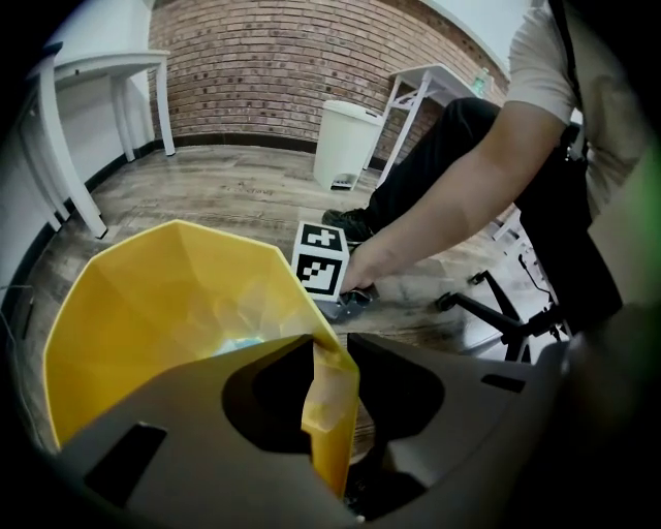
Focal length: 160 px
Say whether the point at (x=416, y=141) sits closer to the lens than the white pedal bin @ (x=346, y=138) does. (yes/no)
no
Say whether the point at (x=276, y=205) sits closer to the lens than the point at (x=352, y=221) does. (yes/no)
no
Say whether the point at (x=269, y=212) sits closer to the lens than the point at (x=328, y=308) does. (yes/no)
no
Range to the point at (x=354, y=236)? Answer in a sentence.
It's about 519 mm away.
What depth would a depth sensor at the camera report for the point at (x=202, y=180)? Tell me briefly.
594 mm, roughly.
